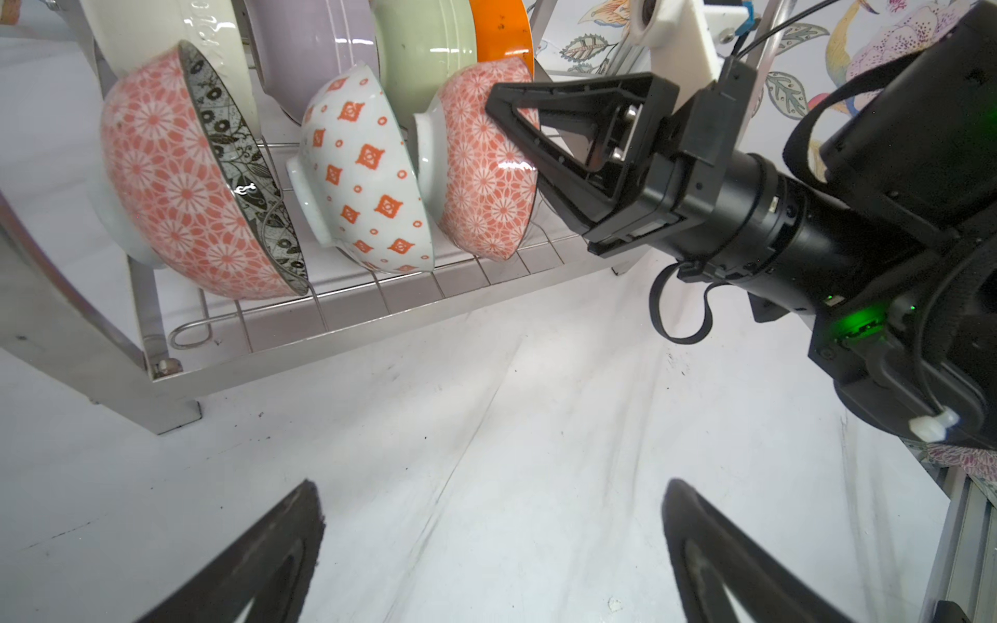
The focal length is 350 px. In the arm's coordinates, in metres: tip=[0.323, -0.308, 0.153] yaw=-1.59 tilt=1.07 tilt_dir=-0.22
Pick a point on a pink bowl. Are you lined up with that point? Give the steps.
Pink bowl: at (199, 193)
Spot straight below the gripper: (406, 527)
Offset right in the image ≈ -0.109 m
Offset up in the image ≈ 0.097 m
Image right, in the arm's axes = (cos(yaw), sin(yaw)) = (cos(-1.59), sin(-1.59)) = (-0.019, -1.000)
Image up, in the arm's axes = (-sin(yaw), cos(yaw)) = (1.000, -0.019)
Move = offset right × image right + offset up × image up = -0.109 × (-0.019, -1.000) + 0.097 × (1.000, -0.019) = (0.099, 0.107) m
New position = tip + move = (0.323, -0.308) + (0.099, 0.107) = (0.422, -0.201) m
Length of the move = √(0.099² + 0.107²) = 0.146 m
Lined up (within 0.02 m)? 0.146 ≥ 0.02, so no
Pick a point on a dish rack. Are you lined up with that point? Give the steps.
Dish rack: at (78, 353)
Spot straight below the gripper: (406, 527)
Offset right in the image ≈ -0.130 m
Offset up in the image ≈ 0.044 m
Image right, in the arm's axes = (cos(yaw), sin(yaw)) = (cos(-1.59), sin(-1.59)) = (-0.019, -1.000)
Image up, in the arm's axes = (-sin(yaw), cos(yaw)) = (1.000, -0.019)
Move = offset right × image right + offset up × image up = -0.130 × (-0.019, -1.000) + 0.044 × (1.000, -0.019) = (0.046, 0.129) m
New position = tip + move = (0.323, -0.308) + (0.046, 0.129) = (0.369, -0.179) m
Length of the move = √(0.046² + 0.129²) = 0.137 m
Lined up (within 0.02 m)? 0.137 ≥ 0.02, so no
